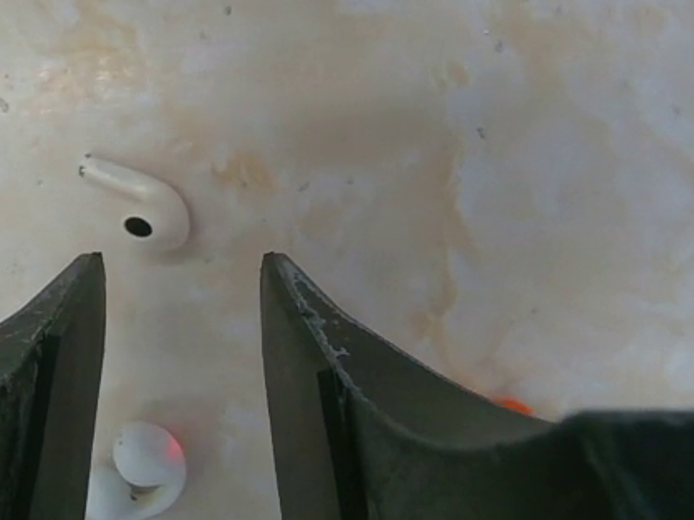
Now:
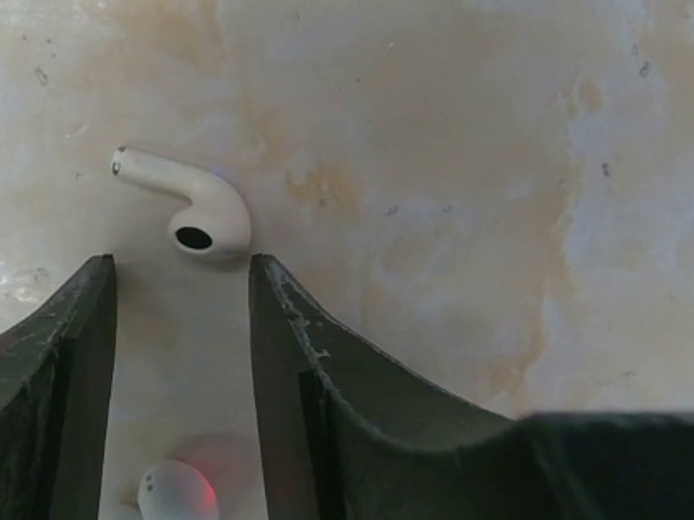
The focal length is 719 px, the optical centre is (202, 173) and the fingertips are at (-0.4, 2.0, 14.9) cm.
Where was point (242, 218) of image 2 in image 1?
[177, 206]
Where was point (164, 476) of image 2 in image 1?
[134, 435]
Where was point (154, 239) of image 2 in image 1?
[107, 230]
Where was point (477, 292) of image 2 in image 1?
[388, 250]
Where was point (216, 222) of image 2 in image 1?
[156, 211]
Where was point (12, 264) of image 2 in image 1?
out of view
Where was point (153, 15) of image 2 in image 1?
[87, 47]
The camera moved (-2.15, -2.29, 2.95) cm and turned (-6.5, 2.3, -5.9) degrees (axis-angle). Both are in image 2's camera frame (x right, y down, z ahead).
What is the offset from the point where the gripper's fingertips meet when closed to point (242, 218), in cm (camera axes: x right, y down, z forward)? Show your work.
In image 1: (177, 206)
Lens distortion: small
With the camera's turn undone = (177, 206) rotated by (6.5, -2.3, 5.9) degrees = (149, 120)
Disparity in y = 120 − 218 = -98 px
Pixels from centre = 120 − 173 = -53 px
Depth = (focal length × move down − pixels from centre × move ahead) ÷ disparity = (719 × (-2.29) − (-53) × 2.95) ÷ (-98) = (-1646.51 − (-156.35)) ÷ (-98) = -1490.16 ÷ (-98) = 15.2 cm
Right of the camera = (x − centre x) × depth ÷ focal length = (242 − 202) × 15.2 ÷ 719 = 0.8 cm
Down from the camera = (y − centre y) × depth ÷ focal length = (218 − 173) × 15.2 ÷ 719 = 1.0 cm
From the fingertips = (right, down, depth) − fingertips = (0.8, 1.0, 15.2) − (-0.4, 2.0, 14.9) = (1.2, -1.0, 0.3) cm
Would closing now pinch that exact spot? maybe
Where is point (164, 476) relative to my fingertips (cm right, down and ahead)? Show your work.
In image 1: (134, 435)
Lens distortion: small
With the camera's turn undone = (134, 435) rotated by (6.5, -2.3, 5.9) degrees = (86, 338)
Disparity in y = 338 − 476 = -138 px
Pixels from centre = 338 − 173 = 165 px
Depth = (focal length × move down − pixels from centre × move ahead) ÷ disparity = (719 × (-2.29) − 165 × 2.95) ÷ (-138) = (-1646.51 − 486.75) ÷ (-138) = -2133.26 ÷ (-138) = 15.5 cm
Right of the camera = (x − centre x) × depth ÷ focal length = (164 − 202) × 15.5 ÷ 719 = -0.8 cm
Down from the camera = (y − centre y) × depth ÷ focal length = (476 − 173) × 15.5 ÷ 719 = 6.5 cm
From the fingertips = (right, down, depth) − fingertips = (-0.8, 6.5, 15.5) − (-0.4, 2.0, 14.9) = (-0.4, 4.5, 0.6) cm
Would closing now pinch that exact spot? no
